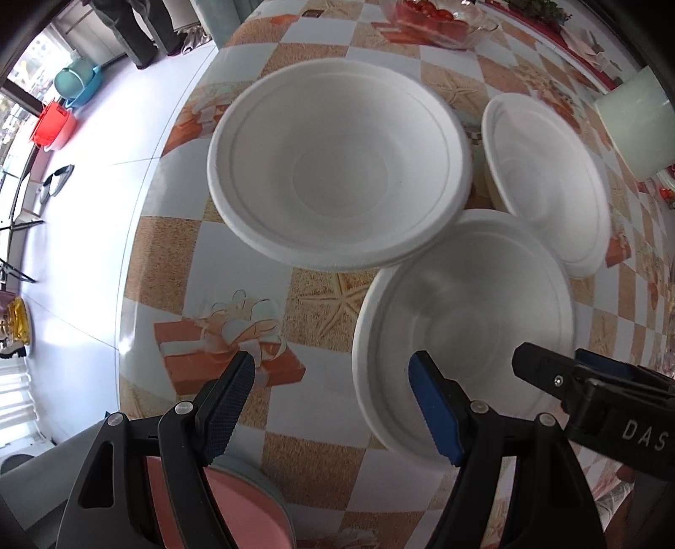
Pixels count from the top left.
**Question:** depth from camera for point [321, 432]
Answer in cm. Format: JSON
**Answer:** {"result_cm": 14.4}

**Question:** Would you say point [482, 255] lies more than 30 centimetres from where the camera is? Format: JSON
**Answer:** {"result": false}

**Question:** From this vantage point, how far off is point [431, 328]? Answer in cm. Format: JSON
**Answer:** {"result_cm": 14.7}

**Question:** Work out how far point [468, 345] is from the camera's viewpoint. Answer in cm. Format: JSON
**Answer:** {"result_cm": 14.6}

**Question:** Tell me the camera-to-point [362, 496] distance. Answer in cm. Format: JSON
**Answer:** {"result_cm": 14.1}

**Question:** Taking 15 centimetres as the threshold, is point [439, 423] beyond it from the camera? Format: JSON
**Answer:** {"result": false}

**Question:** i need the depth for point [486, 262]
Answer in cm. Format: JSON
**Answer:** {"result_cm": 12.5}

